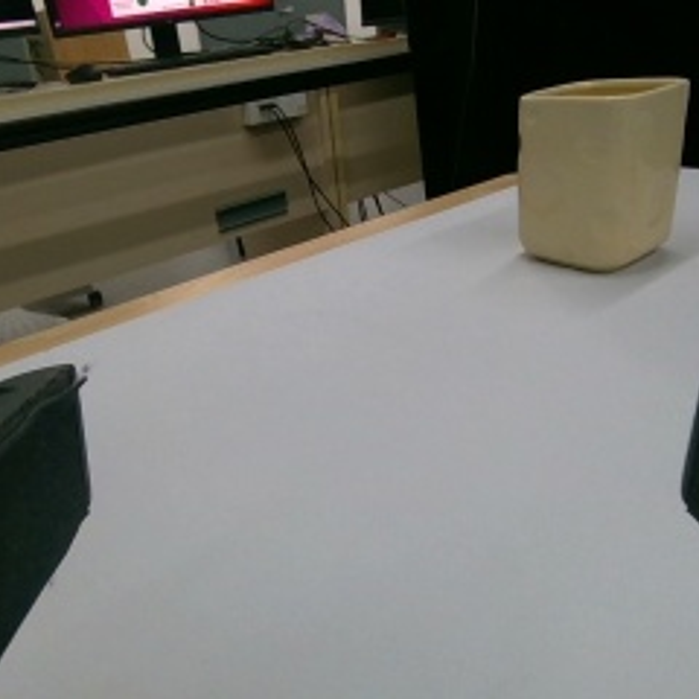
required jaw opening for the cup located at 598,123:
96 mm
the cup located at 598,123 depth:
369 mm
